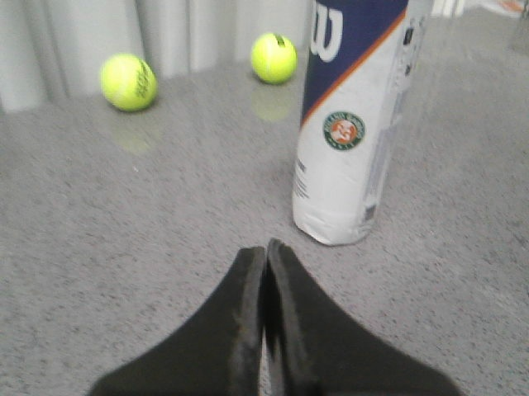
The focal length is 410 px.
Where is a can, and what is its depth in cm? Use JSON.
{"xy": [366, 41], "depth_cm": 23.4}
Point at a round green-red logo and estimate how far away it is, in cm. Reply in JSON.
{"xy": [344, 128], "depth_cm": 26.7}
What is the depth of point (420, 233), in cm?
37.9
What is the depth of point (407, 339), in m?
0.288
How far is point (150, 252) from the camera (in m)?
0.343
